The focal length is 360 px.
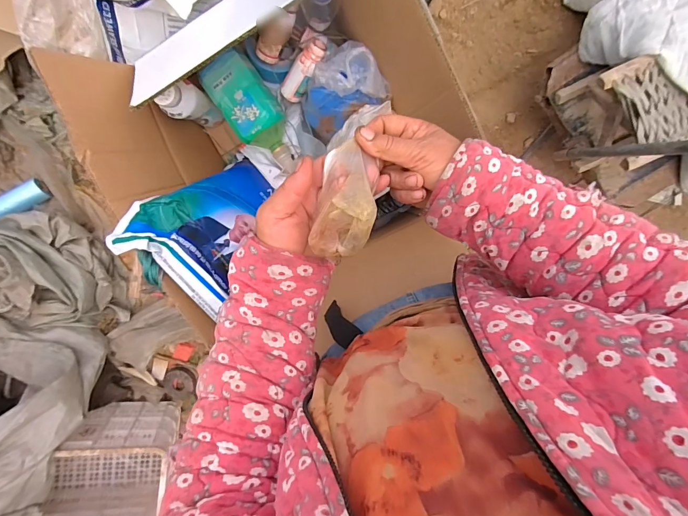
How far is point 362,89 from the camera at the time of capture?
0.568 metres

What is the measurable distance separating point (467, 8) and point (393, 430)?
4.277ft

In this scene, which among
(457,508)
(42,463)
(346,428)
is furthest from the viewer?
(42,463)

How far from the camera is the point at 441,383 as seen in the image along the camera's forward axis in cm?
28.7

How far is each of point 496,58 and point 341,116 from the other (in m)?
0.827

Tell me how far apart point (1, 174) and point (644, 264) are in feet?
5.534

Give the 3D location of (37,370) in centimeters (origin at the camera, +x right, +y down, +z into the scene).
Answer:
(-96.4, 35.1, 111.4)

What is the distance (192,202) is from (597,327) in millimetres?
504

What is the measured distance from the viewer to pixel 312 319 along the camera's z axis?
0.353 m

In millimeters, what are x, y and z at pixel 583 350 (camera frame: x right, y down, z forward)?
(148, 57, 232)

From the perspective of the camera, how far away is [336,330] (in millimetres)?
576

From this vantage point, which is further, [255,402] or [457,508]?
[255,402]

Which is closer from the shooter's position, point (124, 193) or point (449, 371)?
point (449, 371)

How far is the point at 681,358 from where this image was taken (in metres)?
0.204

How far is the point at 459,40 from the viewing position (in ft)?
3.789

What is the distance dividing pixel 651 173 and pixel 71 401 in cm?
172.5

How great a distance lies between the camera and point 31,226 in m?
1.051

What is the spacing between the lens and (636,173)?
3.287 feet

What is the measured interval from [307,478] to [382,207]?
0.541 meters

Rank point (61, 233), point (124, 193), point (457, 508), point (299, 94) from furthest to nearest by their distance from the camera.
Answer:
point (61, 233), point (299, 94), point (124, 193), point (457, 508)

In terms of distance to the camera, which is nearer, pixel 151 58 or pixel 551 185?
pixel 551 185

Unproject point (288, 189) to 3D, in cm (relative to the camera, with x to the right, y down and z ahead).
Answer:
(-4.7, -5.8, 30.2)

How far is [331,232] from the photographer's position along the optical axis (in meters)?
0.305
